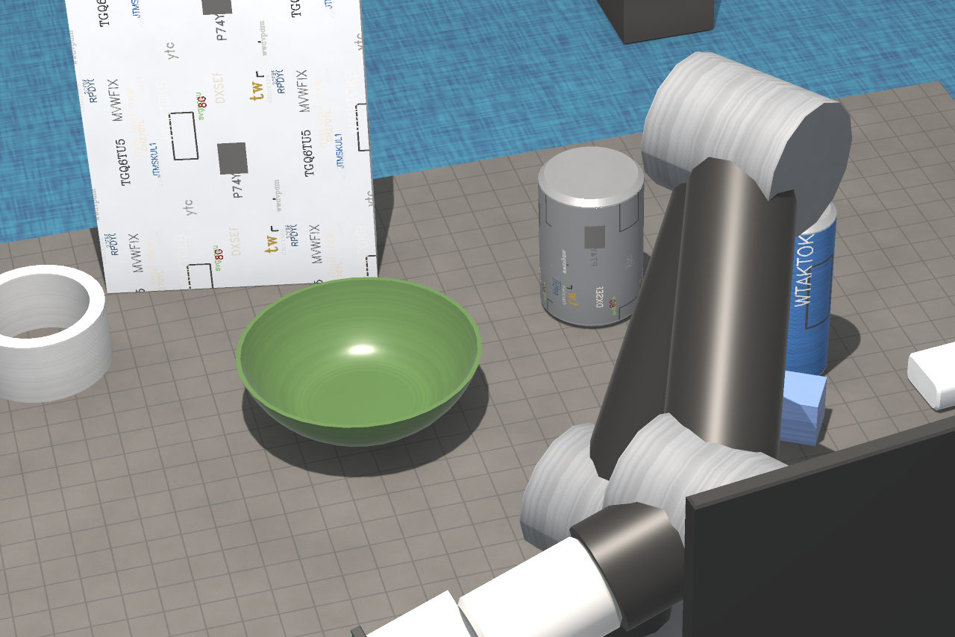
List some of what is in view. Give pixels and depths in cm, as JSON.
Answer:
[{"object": "cube", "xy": [803, 407], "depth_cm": 171.5}, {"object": "bowl", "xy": [359, 359], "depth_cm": 181.2}]

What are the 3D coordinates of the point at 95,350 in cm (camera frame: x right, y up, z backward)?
(-26.5, -2.2, -179.8)

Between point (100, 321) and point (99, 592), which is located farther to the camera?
point (100, 321)

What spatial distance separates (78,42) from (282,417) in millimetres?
298

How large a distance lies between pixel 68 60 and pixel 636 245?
180.9 centimetres

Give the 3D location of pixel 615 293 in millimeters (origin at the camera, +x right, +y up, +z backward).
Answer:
(97, 18, -1826)

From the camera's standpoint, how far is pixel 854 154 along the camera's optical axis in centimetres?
201.1

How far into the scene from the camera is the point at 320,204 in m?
1.854

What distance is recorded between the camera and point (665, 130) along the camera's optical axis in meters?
1.451

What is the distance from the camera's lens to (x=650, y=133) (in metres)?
1.459

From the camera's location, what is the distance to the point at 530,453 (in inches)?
68.29

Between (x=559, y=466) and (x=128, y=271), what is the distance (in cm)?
49.7

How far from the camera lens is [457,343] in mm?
1782

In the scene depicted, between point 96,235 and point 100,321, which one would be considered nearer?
point 100,321

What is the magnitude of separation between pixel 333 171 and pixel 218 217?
3.62 inches

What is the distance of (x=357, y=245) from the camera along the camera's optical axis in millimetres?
1877

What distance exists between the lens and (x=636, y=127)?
10.831 ft

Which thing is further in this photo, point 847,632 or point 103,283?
point 103,283
